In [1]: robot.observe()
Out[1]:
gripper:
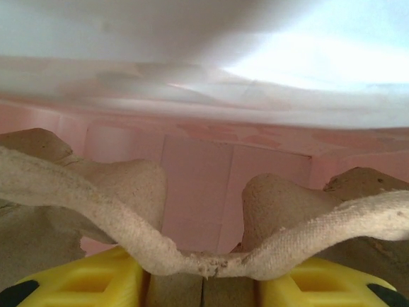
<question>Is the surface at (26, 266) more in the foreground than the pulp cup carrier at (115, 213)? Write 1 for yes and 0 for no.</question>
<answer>0</answer>
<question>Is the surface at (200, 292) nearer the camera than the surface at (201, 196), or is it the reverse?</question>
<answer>the surface at (200, 292)</answer>
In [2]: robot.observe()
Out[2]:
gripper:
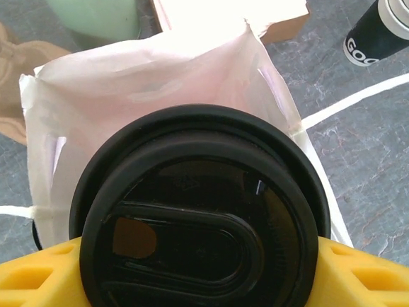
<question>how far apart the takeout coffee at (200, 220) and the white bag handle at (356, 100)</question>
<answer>about 43.6 cm</answer>
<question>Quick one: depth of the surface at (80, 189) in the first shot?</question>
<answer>about 6.2 cm</answer>
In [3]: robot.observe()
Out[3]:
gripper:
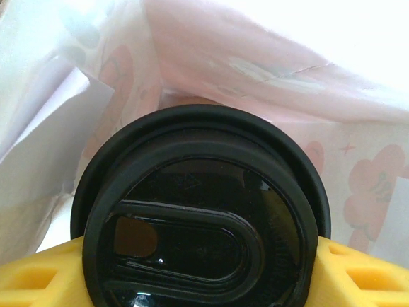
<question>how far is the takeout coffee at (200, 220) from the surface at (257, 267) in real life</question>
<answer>about 2.1 cm</answer>
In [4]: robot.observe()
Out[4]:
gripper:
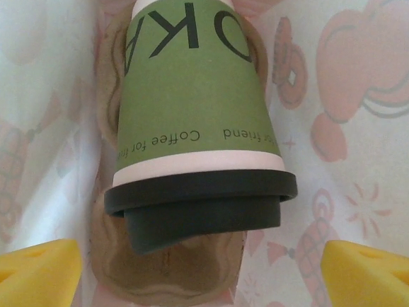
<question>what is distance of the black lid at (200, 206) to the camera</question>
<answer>about 9.0 cm</answer>
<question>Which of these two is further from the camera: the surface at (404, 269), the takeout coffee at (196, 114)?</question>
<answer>the takeout coffee at (196, 114)</answer>
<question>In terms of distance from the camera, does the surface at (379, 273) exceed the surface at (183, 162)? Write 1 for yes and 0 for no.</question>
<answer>0</answer>
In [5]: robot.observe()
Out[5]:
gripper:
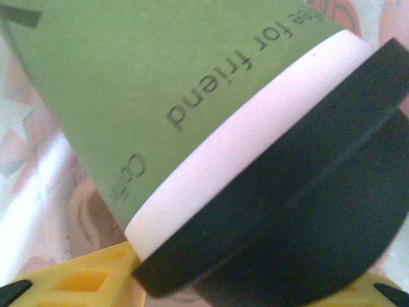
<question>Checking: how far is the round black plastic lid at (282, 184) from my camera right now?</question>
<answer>about 4.9 cm</answer>
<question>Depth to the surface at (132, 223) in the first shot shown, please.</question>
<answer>about 6.2 cm</answer>
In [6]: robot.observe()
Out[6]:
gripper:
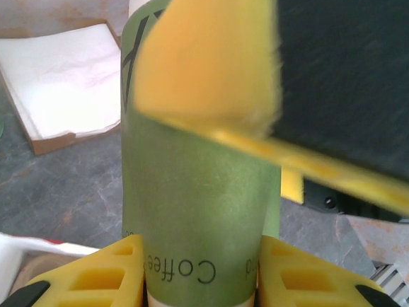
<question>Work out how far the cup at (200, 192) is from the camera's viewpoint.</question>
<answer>about 6.5 cm</answer>
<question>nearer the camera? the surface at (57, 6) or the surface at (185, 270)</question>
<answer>the surface at (185, 270)</answer>
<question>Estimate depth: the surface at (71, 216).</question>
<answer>about 43.1 cm</answer>
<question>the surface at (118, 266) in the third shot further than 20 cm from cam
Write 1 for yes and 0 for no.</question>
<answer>0</answer>
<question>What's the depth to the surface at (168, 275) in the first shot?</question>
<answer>about 7.0 cm</answer>
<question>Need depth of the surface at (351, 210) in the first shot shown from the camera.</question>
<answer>about 6.3 cm</answer>
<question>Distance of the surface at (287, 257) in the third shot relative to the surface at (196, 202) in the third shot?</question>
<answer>about 3.0 cm</answer>
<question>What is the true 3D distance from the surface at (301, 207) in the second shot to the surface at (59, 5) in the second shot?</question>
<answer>about 33.0 cm</answer>
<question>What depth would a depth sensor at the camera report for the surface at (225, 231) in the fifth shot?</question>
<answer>about 5.1 cm</answer>
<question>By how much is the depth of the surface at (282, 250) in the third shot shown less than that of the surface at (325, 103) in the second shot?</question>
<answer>34.5 cm</answer>
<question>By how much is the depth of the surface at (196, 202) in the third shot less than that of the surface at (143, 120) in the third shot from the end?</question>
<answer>2.2 cm</answer>
